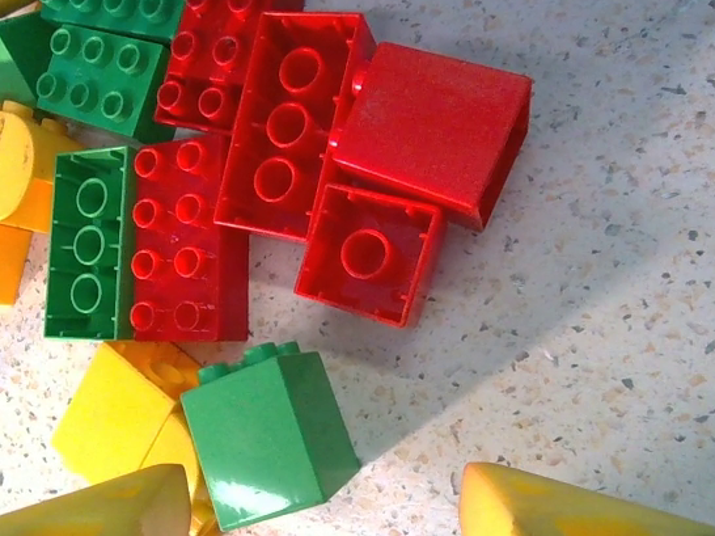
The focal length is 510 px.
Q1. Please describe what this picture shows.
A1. Red, green, yellow and orange toy building bricks lie scattered on a pale speckled surface, with the yellow tips of an open gripper visible at the bottom edge.

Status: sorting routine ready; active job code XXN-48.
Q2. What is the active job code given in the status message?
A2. XXN-48

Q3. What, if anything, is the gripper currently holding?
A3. Nothing

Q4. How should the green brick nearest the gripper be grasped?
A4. Gently, by two opposite sides

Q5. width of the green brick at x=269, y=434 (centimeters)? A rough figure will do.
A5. 4 cm

